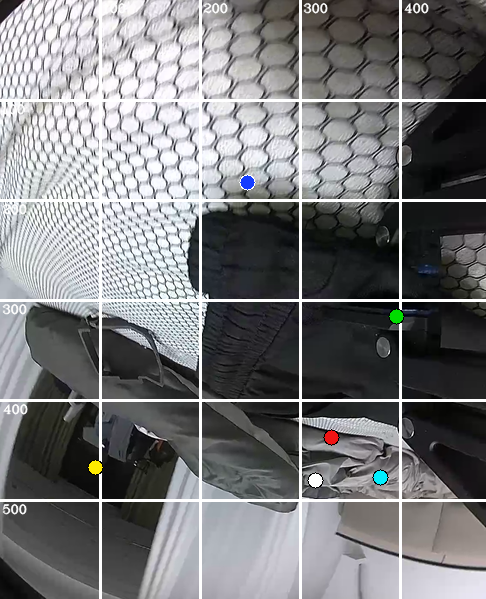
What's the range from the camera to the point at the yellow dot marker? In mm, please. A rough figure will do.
2378
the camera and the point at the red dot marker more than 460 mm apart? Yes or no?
Yes
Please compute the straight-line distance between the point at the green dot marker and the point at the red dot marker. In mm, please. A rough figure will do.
692
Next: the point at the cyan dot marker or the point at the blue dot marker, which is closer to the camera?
point at the blue dot marker
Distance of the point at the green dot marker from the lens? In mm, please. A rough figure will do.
73
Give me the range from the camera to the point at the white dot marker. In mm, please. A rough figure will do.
613
